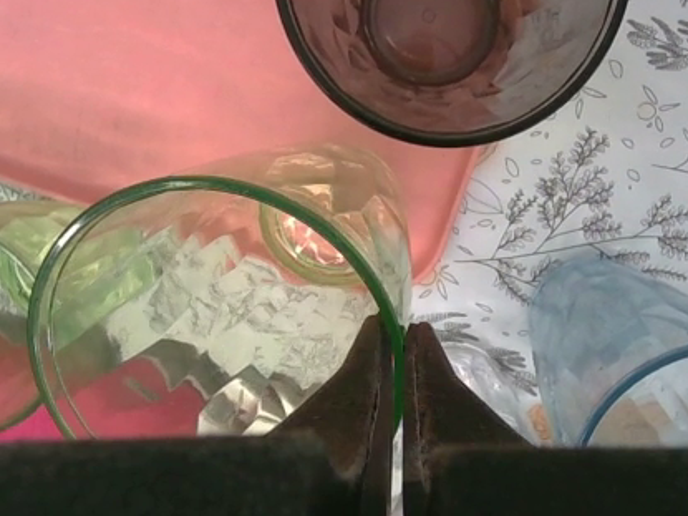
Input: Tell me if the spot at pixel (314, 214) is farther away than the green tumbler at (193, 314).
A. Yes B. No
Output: B
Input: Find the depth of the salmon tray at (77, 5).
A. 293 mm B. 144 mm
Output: A
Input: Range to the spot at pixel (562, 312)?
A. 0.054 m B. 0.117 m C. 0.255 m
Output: C
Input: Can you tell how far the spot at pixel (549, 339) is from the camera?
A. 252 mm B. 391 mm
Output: A
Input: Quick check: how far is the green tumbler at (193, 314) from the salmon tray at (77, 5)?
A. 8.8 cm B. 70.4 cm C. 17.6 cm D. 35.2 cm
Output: C
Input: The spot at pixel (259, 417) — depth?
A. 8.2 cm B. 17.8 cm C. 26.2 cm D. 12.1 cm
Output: B
